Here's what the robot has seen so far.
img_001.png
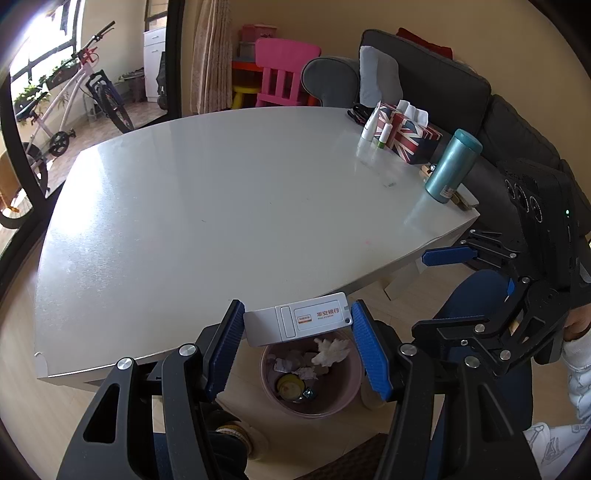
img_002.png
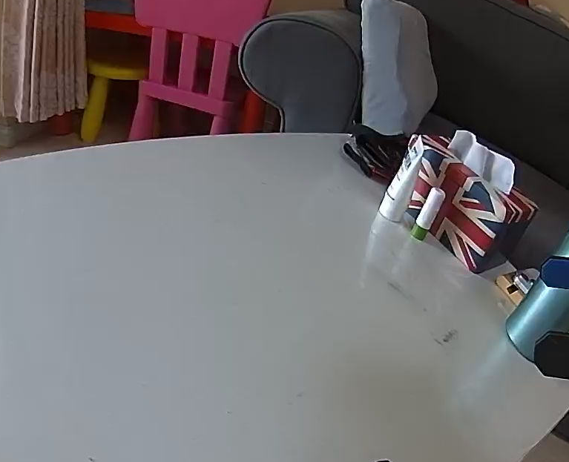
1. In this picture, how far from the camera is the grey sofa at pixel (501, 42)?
Roughly 107.9 cm
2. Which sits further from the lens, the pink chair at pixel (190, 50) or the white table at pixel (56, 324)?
The pink chair
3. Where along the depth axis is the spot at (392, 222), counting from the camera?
Roughly 57.2 cm
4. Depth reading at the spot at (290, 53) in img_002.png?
Roughly 80.4 cm
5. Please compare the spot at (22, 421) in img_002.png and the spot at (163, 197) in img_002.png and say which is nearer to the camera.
The spot at (22, 421) in img_002.png
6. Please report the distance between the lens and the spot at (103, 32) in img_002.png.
Roughly 137.8 cm
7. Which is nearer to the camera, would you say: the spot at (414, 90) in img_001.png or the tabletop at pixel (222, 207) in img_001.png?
The tabletop at pixel (222, 207) in img_001.png
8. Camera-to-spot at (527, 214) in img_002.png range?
Roughly 52.8 cm
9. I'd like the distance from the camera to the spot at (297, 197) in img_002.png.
Roughly 54.9 cm
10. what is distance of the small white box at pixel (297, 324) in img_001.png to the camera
Roughly 11.4 cm
